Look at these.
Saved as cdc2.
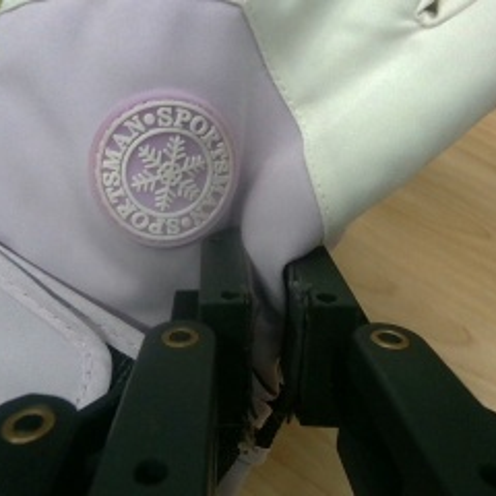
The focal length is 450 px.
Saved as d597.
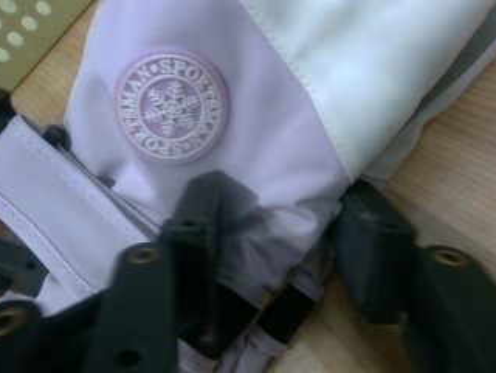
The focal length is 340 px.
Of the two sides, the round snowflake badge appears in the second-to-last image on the left.
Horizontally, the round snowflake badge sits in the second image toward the left.
